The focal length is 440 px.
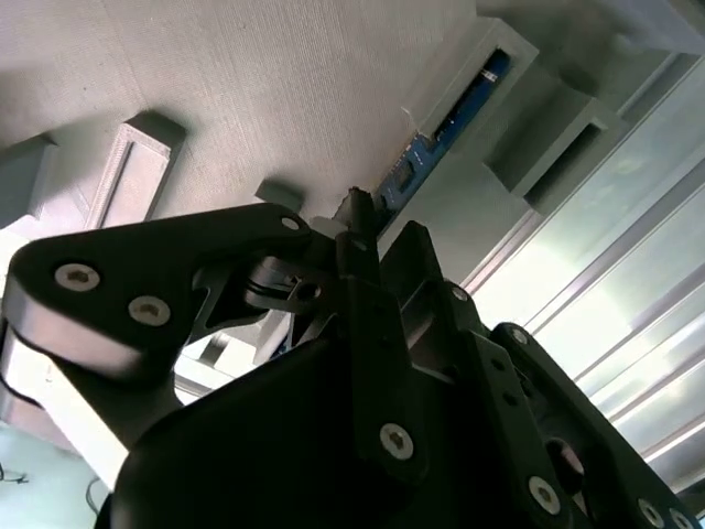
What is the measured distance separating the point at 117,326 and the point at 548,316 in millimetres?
181

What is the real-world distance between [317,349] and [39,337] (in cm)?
4.7

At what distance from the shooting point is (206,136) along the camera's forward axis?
15.1 centimetres

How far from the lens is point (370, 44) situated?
0.446ft

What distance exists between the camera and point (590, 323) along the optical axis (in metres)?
0.199

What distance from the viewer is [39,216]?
16.9cm

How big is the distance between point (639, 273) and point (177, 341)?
19.0 cm

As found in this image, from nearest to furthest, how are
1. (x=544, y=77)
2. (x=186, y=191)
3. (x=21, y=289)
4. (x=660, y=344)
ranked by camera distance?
(x=21, y=289), (x=544, y=77), (x=186, y=191), (x=660, y=344)

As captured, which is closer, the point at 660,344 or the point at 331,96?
the point at 331,96

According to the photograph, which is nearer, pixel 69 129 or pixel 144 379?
pixel 144 379

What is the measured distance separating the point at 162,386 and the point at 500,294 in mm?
153

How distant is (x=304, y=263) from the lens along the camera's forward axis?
111 millimetres

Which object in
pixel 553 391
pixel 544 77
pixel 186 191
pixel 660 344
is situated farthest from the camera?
pixel 660 344

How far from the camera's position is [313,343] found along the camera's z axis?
0.088 meters

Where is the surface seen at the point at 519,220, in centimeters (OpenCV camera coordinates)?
(6.5, -1.5, 16.7)

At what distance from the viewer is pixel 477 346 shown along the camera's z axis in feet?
0.320

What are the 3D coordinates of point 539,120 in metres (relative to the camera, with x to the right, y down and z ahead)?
(0.061, -0.045, 0.140)

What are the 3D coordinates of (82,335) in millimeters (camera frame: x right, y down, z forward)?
(-41, 12, 67)

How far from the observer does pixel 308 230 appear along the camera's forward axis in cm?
12.0

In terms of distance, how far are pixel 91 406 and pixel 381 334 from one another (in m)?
0.052

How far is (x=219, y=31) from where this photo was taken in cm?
13.4

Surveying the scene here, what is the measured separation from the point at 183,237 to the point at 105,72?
0.087 meters

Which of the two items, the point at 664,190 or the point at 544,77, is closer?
the point at 544,77
